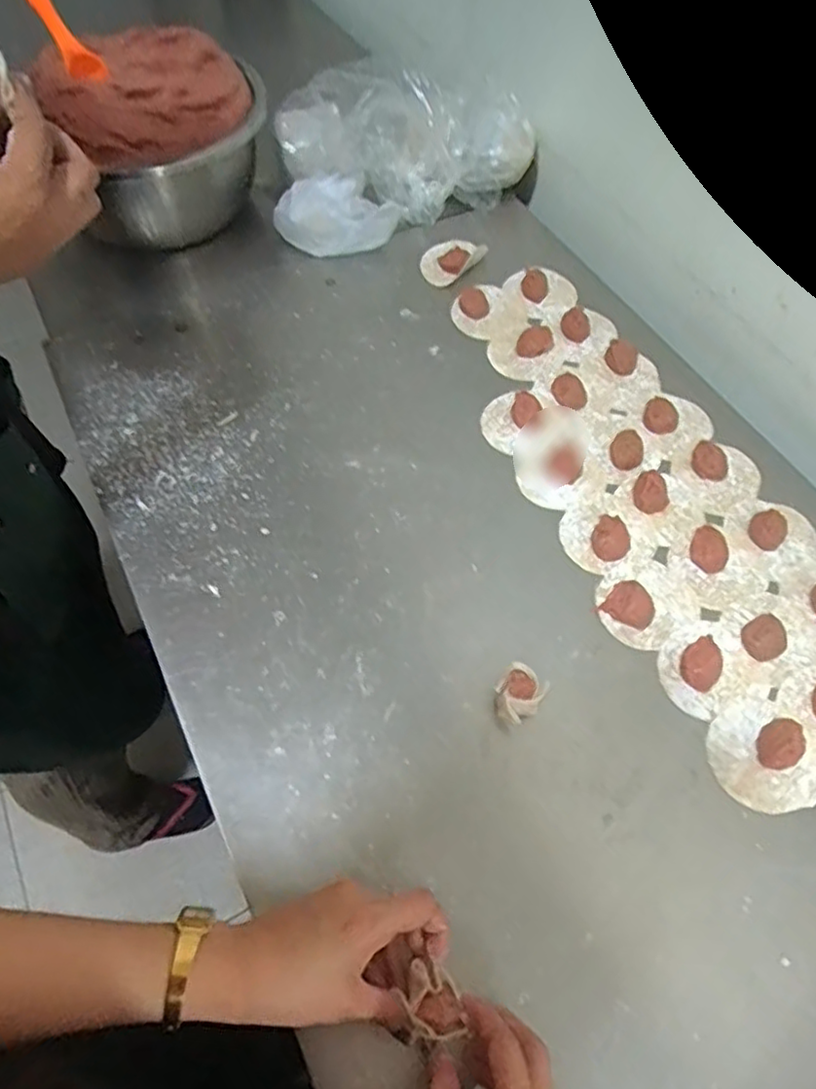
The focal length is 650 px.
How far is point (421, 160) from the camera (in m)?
0.705
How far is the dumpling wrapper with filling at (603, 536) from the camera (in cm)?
58.7
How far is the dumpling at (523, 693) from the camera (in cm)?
49.7
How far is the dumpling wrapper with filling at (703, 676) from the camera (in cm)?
52.1
